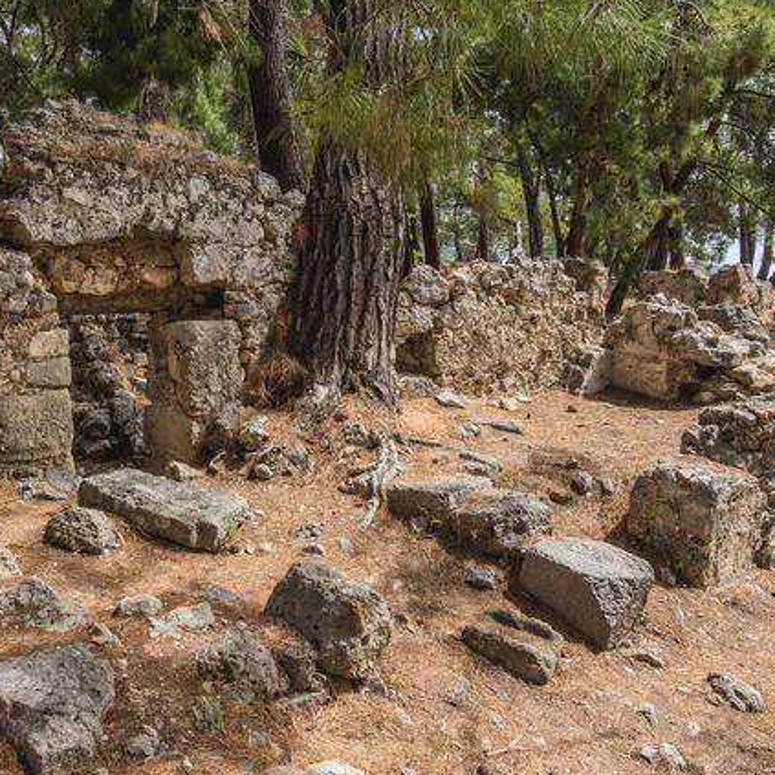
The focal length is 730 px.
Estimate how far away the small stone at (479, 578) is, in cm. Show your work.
Endpoints: (463, 578), (499, 578)
Actual size ≈ 20.4 cm
Apparent size = 499 - 463 = 36 px
Distance from the camera = focal length × actual size / apparent size = 730 × 20.4 / 36 = 413.7 cm
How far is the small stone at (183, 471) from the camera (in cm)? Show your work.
Endpoints: (165, 467), (201, 477)
Actual size ≈ 27.7 cm
Apparent size = √((201 - 165)² + (477 - 467)²) = 37 px
Distance from the camera = focal length × actual size / apparent size = 730 × 27.7 / 37 = 546.5 cm
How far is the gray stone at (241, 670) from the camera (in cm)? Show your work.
Endpoints: (195, 665), (278, 665)
Actual size ≈ 31.1 cm
Apparent size = 278 - 195 = 83 px
Distance from the camera = focal length × actual size / apparent size = 730 × 31.1 / 83 = 273.5 cm
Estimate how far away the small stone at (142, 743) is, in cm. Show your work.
Endpoints: (124, 742), (160, 742)
Actual size ≈ 11.2 cm
Apparent size = 160 - 124 = 36 px
Distance from the camera = focal length × actual size / apparent size = 730 × 11.2 / 36 = 227.1 cm
